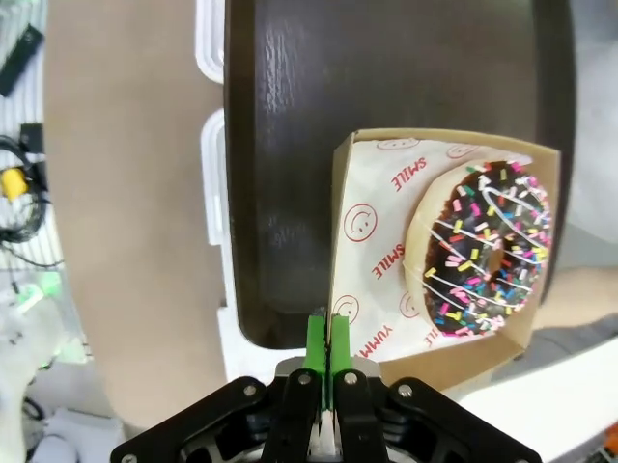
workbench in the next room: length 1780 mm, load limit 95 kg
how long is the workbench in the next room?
1780 mm
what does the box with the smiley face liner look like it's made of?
it looks like it's made of thin brown cardboard.
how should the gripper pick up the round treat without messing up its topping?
grip it gently by its plain sides and keep the iced face untouched.
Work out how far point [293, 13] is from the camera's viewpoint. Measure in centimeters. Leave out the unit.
20.9
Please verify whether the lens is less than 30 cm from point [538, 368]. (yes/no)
no
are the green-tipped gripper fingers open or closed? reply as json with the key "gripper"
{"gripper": "closed"}
